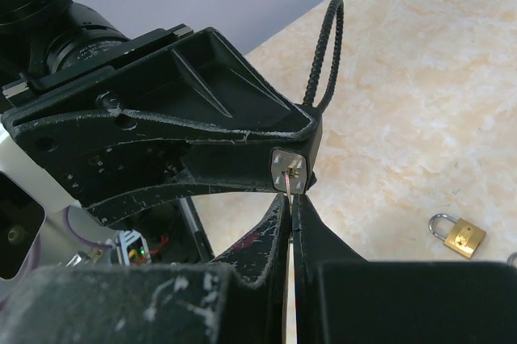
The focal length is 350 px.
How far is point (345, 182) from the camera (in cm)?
49.3
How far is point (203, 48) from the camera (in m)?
0.178
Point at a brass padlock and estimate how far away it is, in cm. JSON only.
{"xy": [464, 238], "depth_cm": 38.8}
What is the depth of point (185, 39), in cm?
17.2
